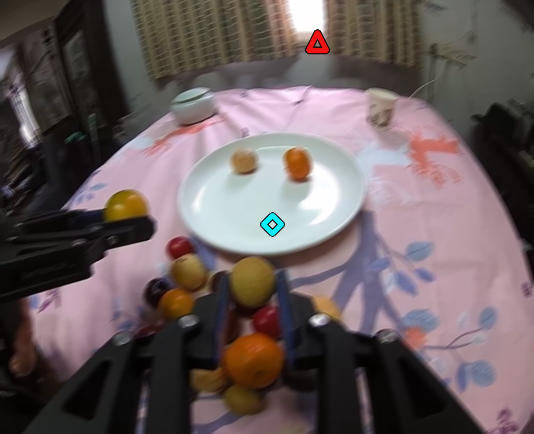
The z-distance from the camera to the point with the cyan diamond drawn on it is 27.8 centimetres.
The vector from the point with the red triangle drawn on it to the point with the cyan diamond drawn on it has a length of 109.5 centimetres.
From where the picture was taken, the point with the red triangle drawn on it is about 85.8 centimetres away.
